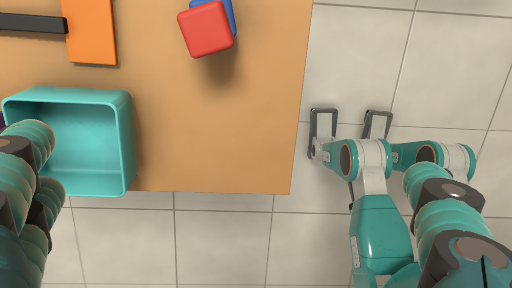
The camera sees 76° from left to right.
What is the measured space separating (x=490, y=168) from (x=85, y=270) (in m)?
1.753

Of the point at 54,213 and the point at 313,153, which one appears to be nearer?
the point at 54,213

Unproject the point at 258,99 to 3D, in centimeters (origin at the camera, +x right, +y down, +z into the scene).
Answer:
(0.3, -5.2, 38.4)

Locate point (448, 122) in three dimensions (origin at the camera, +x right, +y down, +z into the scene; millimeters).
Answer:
(727, -81, 1232)

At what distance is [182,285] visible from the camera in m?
1.480

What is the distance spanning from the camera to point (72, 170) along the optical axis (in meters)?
0.402

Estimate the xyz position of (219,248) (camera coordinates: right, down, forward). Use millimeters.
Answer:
(-158, 451, 1408)

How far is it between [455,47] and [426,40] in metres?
0.110

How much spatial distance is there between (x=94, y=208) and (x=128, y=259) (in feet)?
0.921

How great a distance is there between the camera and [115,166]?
404 millimetres

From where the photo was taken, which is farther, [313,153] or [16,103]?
[313,153]

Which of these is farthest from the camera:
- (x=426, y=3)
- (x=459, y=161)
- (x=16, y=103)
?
(x=426, y=3)

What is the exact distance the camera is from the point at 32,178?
0.298ft

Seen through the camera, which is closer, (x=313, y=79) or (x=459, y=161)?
(x=459, y=161)

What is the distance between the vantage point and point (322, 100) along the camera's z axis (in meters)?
1.170

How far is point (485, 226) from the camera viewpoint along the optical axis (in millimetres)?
93

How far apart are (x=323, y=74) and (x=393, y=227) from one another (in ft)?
2.003

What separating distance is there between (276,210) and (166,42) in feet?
3.546

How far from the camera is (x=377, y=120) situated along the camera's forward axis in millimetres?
1181

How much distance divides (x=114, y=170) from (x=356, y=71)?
94.4 cm

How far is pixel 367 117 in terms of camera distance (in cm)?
118.0

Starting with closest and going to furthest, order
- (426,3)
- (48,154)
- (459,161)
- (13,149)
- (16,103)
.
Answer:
(13,149) → (48,154) → (16,103) → (459,161) → (426,3)

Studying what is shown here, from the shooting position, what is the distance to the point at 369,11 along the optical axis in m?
1.060
